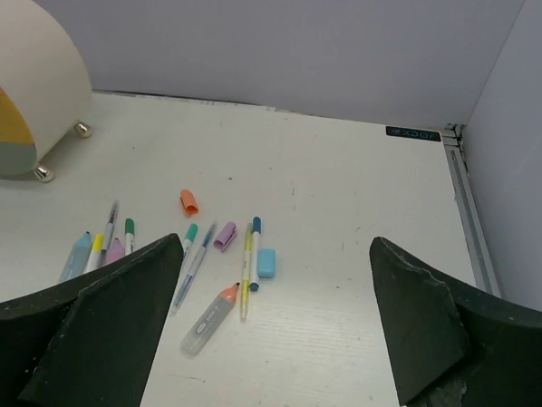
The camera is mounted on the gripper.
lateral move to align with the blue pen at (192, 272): Left by 13 centimeters
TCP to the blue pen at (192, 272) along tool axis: 15 centimeters
